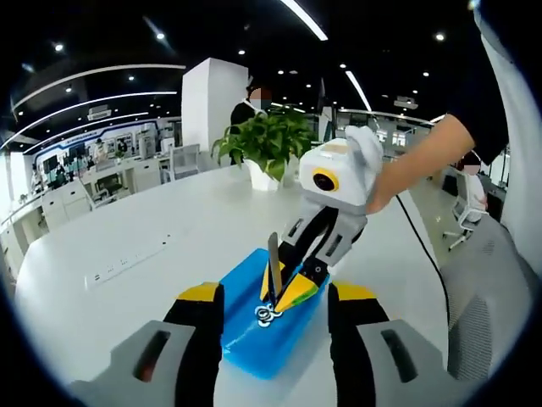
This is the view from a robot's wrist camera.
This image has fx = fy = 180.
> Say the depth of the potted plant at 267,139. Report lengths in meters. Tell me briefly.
It's 0.55 meters away.
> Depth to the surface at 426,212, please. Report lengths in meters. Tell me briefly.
Roughly 2.23 meters.
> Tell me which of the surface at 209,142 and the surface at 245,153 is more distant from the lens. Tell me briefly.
The surface at 209,142 is further away.
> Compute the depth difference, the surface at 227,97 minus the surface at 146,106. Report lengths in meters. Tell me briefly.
Around -1.23 meters, I think.
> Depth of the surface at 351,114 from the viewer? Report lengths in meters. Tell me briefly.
Looks like 4.90 meters.
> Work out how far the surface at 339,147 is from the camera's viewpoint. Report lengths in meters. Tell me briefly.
It's 0.15 meters away.
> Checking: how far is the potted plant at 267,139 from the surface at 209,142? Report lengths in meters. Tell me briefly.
Best guess: 2.68 meters.
